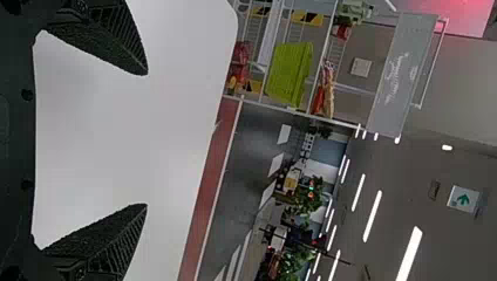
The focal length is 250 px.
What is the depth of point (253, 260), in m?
7.19
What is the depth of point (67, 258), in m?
0.12
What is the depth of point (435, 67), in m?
1.80
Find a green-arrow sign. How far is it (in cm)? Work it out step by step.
Location: (463, 199)
Opposite edges: (461, 209), (466, 189)
Apparent size = √((466 − 461)² + (209 − 189)²) = 21 px
Physical size ≈ 21.4 cm
Depth = focal length × physical size ÷ apparent size = 250 × 21.4 ÷ 21 = 254.8 cm
